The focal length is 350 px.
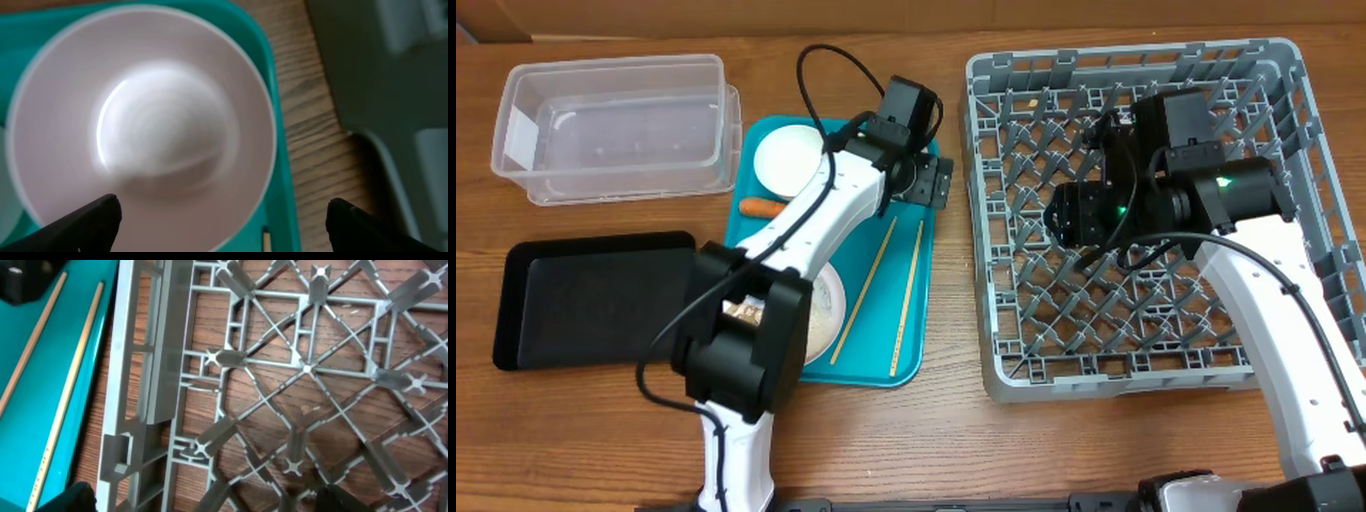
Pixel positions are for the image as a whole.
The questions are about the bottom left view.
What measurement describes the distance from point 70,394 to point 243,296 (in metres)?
0.187

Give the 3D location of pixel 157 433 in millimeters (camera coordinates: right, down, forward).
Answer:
(-53, 38, 275)

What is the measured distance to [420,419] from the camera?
0.761ft

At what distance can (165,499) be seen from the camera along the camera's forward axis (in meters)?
0.292

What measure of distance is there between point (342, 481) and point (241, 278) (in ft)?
0.554

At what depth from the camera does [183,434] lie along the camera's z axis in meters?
0.294

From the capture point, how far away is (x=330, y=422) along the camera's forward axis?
0.268 m

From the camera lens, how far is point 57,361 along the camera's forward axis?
32.5 centimetres

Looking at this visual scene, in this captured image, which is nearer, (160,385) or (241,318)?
(160,385)

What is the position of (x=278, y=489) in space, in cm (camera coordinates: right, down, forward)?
(4.1, 7.9, 27.0)

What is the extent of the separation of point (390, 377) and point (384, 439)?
49 millimetres

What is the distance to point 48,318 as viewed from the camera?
0.325 metres

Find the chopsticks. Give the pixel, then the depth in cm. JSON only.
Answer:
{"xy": [22, 367], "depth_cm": 33.2}

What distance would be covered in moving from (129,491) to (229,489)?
0.263ft

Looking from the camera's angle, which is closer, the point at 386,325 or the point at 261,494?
the point at 386,325

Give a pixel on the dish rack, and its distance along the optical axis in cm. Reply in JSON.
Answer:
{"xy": [315, 367], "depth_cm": 25.9}

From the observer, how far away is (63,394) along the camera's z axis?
0.323m

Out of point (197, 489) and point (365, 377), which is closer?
point (365, 377)

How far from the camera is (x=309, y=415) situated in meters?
0.272
